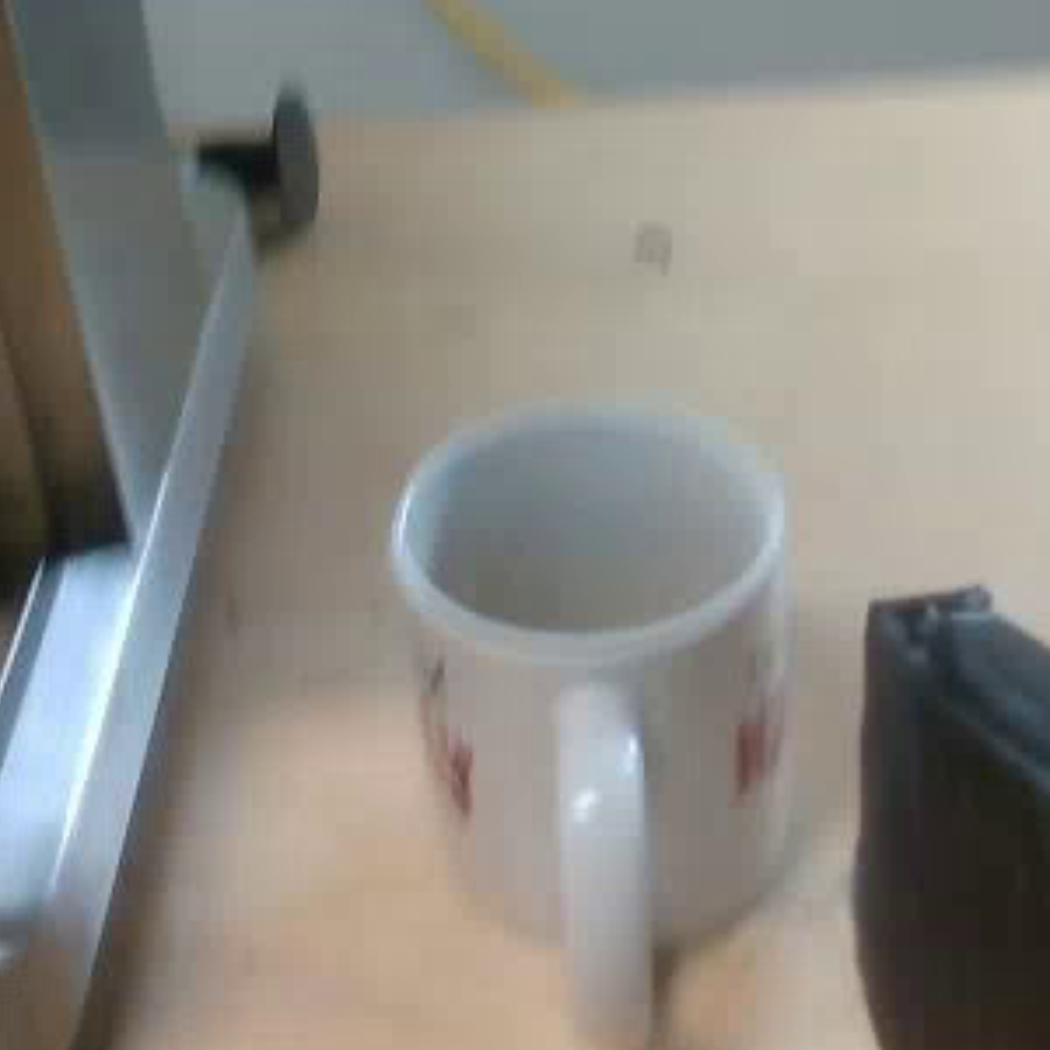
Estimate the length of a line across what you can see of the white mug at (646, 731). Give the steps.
True size ≈ 7.5 cm
Endpoints: (427, 744), (787, 724)
Apparent size = √((787 - 427)² + (744 - 724)²) = 361 px
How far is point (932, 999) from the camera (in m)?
0.104
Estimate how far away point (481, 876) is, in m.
0.474
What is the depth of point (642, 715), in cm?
42.2
